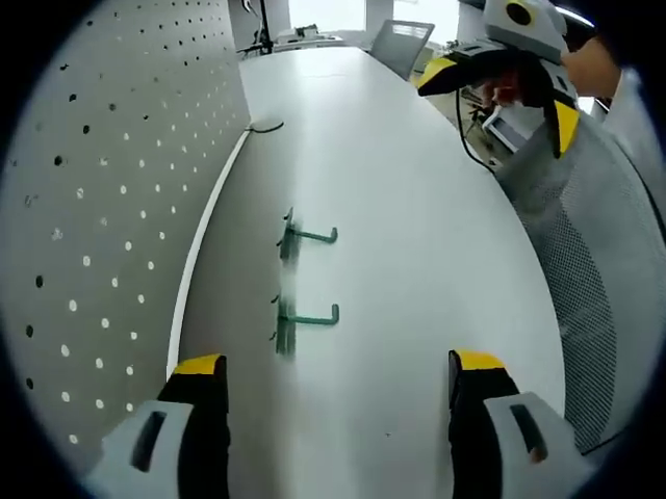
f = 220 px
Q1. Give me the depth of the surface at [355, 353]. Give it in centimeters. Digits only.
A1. 13.6

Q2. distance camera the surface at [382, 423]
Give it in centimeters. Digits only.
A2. 10.9

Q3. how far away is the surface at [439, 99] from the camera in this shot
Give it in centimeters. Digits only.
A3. 205.7

